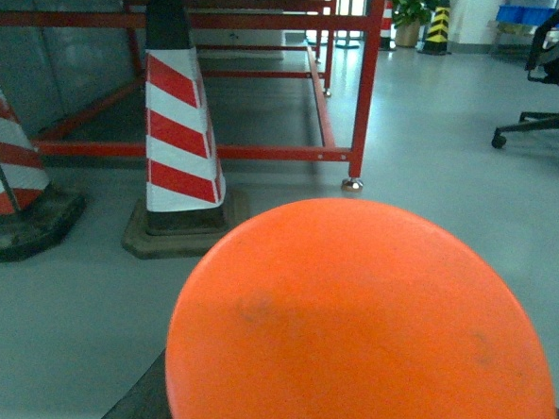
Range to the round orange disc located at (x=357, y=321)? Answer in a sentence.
The scene depth at the round orange disc located at (x=357, y=321) is 0.074m.

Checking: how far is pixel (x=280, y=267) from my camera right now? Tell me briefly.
The distance between the lens and pixel (x=280, y=267) is 0.084m.

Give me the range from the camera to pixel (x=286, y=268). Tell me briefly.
Pixel (x=286, y=268) lies at roughly 0.083m from the camera.

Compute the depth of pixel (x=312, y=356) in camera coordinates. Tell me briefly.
The estimated depth of pixel (x=312, y=356) from the camera is 0.072m.

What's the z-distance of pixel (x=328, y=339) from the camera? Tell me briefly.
Pixel (x=328, y=339) is at a depth of 0.073m.

